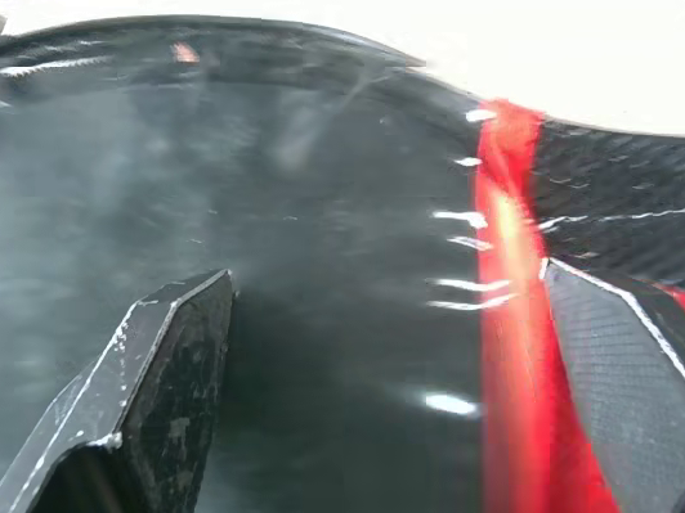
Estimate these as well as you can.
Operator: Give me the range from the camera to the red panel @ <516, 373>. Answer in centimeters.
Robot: Roughly 9.7 cm from the viewpoint.
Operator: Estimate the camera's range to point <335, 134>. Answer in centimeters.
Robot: The camera is 12.8 cm from point <335, 134>.
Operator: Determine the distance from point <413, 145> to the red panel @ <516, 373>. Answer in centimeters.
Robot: That's roughly 6.1 cm.
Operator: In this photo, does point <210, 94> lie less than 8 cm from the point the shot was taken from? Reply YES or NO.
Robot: NO.
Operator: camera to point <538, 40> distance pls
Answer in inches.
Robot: Point <538, 40> sits about 6.2 in away.
